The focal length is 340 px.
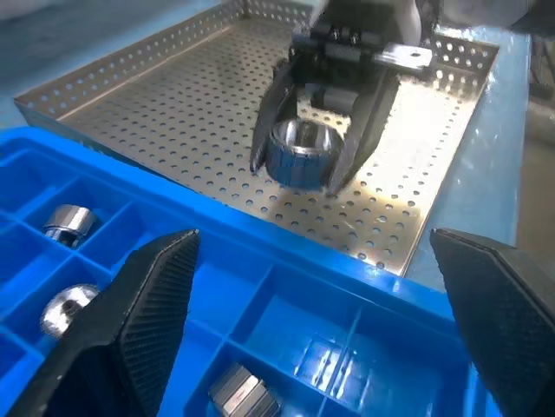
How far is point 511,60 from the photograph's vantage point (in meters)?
0.447

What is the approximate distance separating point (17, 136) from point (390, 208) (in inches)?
11.98

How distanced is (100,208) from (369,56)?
0.734ft

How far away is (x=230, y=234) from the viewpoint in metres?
0.208

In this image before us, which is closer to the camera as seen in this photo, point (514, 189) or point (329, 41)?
point (329, 41)

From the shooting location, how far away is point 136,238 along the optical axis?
24.9cm

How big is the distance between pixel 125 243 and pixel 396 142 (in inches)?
10.73

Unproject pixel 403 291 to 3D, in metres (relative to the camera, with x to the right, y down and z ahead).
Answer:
(0.064, 0.040, 0.171)

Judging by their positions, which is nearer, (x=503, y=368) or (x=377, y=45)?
(x=503, y=368)

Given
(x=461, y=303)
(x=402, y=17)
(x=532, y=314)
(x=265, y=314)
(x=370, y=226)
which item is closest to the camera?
(x=532, y=314)

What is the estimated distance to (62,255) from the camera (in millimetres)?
223

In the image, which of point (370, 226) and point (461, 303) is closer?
point (461, 303)

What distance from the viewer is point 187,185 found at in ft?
1.024

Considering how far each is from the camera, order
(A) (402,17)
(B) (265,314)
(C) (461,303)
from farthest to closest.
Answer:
(B) (265,314) > (A) (402,17) > (C) (461,303)

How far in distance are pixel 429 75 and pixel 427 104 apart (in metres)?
0.252

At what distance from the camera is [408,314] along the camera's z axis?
173mm

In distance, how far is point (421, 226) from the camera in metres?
0.261

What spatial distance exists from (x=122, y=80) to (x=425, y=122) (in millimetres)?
382

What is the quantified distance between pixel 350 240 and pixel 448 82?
0.982 feet

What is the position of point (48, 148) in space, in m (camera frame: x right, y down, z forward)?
(-0.175, -0.048, 0.255)

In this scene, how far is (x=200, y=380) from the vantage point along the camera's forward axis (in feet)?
0.527

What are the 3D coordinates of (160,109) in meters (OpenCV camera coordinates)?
(-0.139, -0.122, 0.402)

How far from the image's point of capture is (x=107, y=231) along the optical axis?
226 millimetres
